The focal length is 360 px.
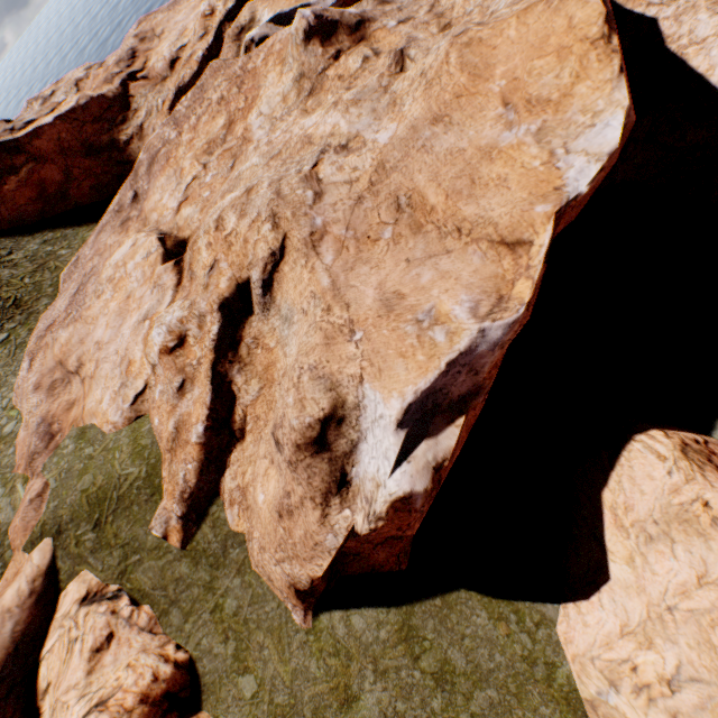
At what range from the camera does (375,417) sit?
1236 centimetres

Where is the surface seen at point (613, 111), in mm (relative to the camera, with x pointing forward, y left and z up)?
(13328, -9434, 9184)

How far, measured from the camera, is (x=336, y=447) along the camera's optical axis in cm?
1289

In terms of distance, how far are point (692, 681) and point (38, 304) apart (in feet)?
142

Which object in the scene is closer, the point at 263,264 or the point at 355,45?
the point at 263,264

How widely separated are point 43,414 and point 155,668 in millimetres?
16175

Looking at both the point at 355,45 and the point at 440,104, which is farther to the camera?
the point at 355,45

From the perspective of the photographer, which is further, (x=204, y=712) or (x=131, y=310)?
(x=131, y=310)

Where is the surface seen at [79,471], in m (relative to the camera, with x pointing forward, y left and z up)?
(19.25, 15.01, -6.05)

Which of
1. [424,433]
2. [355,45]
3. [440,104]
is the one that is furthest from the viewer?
[355,45]

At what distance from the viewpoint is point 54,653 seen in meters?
15.1

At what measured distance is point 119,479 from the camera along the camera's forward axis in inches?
721

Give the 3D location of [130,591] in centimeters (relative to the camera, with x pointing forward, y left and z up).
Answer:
(1630, 1036, -1057)

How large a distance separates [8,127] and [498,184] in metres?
64.4

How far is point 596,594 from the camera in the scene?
12.3m

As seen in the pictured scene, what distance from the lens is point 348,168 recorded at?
18.7 metres

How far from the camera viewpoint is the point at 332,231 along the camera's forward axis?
17156 millimetres

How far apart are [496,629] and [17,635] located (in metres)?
19.7

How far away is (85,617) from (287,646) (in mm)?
8901

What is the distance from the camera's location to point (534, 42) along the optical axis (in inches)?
608

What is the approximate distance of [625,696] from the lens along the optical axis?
10.7m

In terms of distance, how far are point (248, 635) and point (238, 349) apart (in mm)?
12399

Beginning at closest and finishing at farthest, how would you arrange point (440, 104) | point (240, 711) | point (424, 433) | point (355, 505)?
point (424, 433)
point (355, 505)
point (240, 711)
point (440, 104)
